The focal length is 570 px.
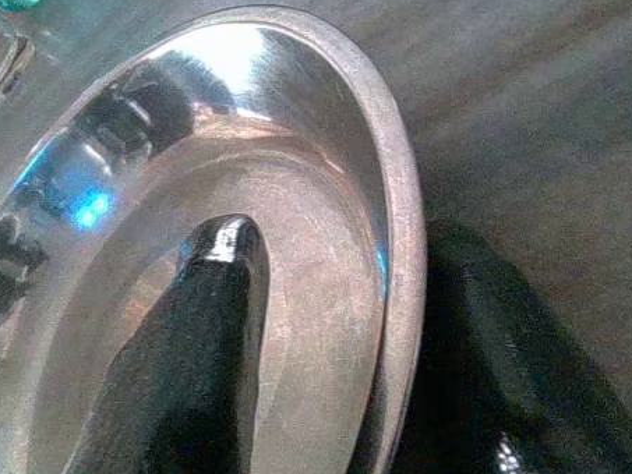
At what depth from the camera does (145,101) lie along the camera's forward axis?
0.17m

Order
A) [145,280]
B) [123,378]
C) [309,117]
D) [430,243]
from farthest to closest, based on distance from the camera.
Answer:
[145,280], [309,117], [430,243], [123,378]

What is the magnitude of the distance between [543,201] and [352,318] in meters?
0.04

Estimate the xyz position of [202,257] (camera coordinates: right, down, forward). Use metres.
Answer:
(-0.017, 0.003, 0.083)

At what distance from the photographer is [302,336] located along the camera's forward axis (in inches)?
5.13

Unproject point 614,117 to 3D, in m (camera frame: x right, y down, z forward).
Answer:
(0.048, -0.019, 0.094)

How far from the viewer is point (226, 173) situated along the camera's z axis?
17.1 centimetres

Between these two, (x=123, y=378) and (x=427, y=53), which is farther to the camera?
(x=427, y=53)

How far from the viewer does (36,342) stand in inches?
7.57

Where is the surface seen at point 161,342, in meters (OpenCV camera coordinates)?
(-0.018, 0.012, 0.067)

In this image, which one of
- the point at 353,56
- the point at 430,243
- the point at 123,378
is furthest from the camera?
the point at 353,56

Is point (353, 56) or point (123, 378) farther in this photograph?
point (353, 56)

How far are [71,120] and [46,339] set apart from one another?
0.250ft

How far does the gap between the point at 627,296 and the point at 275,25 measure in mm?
95

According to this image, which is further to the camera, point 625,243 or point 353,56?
point 353,56

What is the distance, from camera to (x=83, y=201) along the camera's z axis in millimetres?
192

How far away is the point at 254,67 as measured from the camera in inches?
5.60

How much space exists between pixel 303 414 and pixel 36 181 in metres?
0.13

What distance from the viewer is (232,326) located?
0.07 meters

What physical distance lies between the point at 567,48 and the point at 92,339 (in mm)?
160

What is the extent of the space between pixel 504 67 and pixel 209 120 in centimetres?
8.9

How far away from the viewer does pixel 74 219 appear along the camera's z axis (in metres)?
0.19

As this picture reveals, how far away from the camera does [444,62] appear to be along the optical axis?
12.0cm
